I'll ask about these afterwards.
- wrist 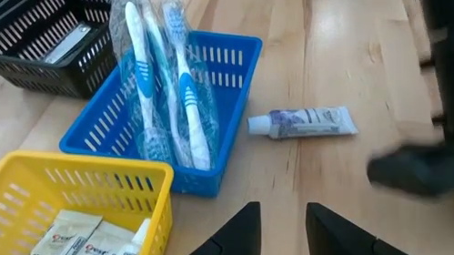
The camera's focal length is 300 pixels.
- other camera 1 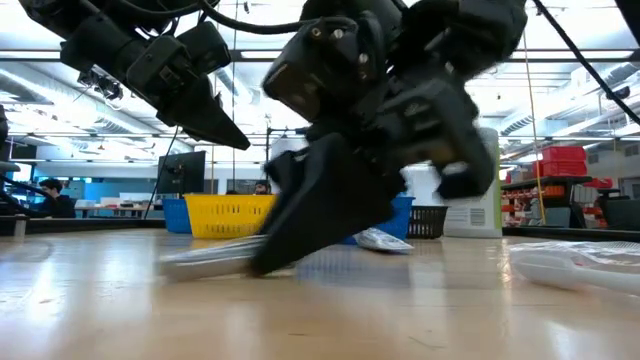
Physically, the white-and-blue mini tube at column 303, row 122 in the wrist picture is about 10.0 cm in length.
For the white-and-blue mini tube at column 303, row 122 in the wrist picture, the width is 2.5 cm.
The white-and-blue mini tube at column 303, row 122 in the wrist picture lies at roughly 26.0 cm from the camera.
